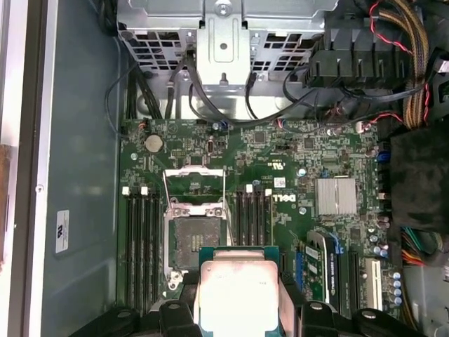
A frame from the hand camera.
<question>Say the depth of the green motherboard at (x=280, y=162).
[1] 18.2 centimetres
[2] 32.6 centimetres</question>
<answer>[2]</answer>
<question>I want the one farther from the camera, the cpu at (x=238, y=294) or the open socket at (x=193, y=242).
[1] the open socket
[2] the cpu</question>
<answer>[1]</answer>
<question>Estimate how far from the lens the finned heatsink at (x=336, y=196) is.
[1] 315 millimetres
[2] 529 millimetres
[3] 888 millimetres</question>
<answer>[1]</answer>
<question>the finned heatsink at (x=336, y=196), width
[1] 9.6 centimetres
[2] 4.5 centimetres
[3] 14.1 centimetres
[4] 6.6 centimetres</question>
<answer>[2]</answer>
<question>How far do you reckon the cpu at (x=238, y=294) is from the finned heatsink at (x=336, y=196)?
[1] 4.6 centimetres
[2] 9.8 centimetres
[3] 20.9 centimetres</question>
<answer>[3]</answer>
